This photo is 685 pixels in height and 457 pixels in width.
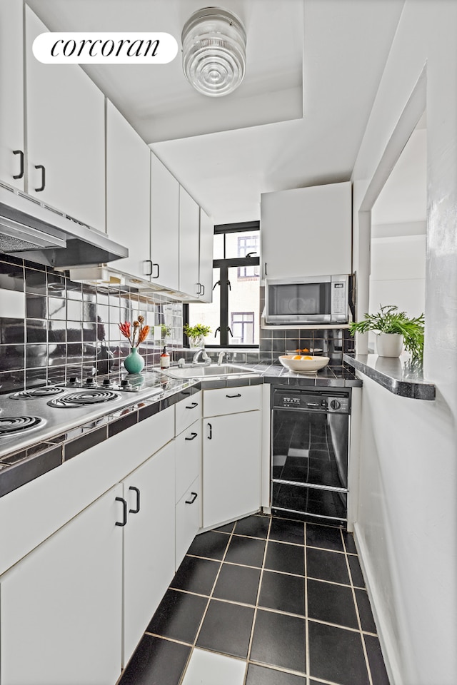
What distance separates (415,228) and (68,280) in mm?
2087

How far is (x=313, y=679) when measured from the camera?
45.9 inches

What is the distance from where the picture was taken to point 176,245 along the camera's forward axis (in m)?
2.32

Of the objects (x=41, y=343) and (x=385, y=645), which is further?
(x=41, y=343)

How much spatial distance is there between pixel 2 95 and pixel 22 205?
0.35 m

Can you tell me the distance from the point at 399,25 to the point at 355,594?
7.69ft

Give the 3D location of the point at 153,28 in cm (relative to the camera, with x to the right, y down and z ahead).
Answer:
(-31, -132, 139)

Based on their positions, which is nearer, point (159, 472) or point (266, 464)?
point (159, 472)

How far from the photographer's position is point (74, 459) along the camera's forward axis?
2.95 feet

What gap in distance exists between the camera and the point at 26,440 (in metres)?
0.83

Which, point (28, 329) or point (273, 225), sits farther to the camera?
point (273, 225)

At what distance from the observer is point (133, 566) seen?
1185 mm

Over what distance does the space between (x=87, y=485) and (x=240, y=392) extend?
126cm

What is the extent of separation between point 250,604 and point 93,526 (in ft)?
3.11

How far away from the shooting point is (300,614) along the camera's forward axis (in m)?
1.44

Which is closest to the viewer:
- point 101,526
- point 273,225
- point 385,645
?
point 101,526

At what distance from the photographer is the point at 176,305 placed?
119 inches

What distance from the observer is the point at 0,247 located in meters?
1.31

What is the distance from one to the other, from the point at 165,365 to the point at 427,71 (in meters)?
2.10

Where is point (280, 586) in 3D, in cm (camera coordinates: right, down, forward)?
(25, 117, 159)

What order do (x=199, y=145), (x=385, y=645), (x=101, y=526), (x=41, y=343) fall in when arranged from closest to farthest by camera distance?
(x=101, y=526)
(x=385, y=645)
(x=41, y=343)
(x=199, y=145)

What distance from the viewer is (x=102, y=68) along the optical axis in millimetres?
1562

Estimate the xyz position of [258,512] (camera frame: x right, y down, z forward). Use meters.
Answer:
(0.20, 1.14, 2.22)
